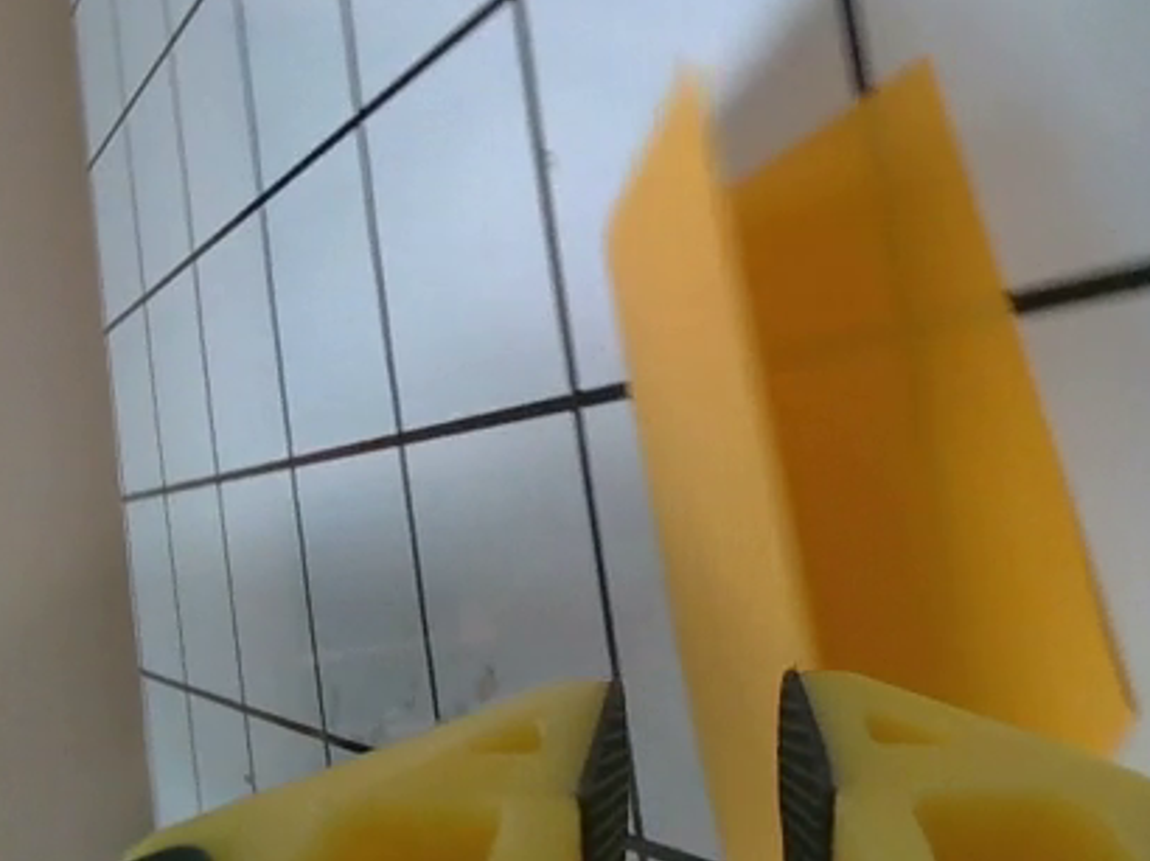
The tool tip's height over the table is eight centimetres.
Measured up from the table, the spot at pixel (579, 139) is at zero centimetres.
